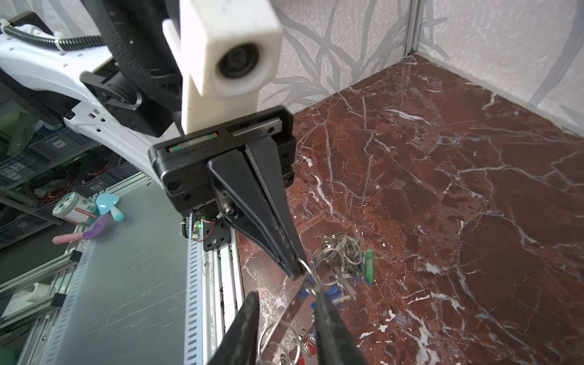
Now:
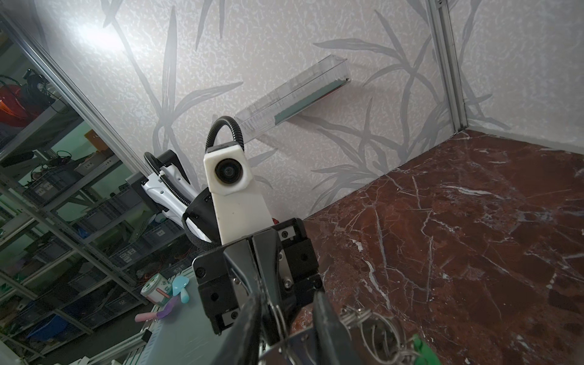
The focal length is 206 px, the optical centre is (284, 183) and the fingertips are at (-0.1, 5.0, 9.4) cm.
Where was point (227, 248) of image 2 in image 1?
[211, 159]
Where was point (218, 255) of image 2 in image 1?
[199, 166]
